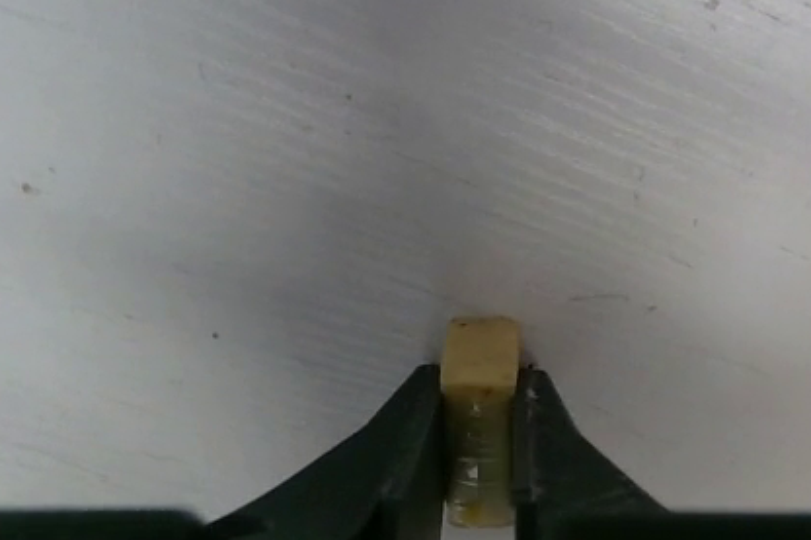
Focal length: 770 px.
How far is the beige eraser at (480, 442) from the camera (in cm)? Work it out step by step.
Real span ≈ 3.8 cm
Edges: (480, 318), (480, 525)
Span in pixels = 525 - 318 = 207 px
Distance = focal length · real span / span in pixels = 770 · 3.8 / 207 = 14.1 cm
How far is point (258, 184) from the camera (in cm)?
13.2
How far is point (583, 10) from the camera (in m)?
0.120
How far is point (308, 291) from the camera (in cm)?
14.2
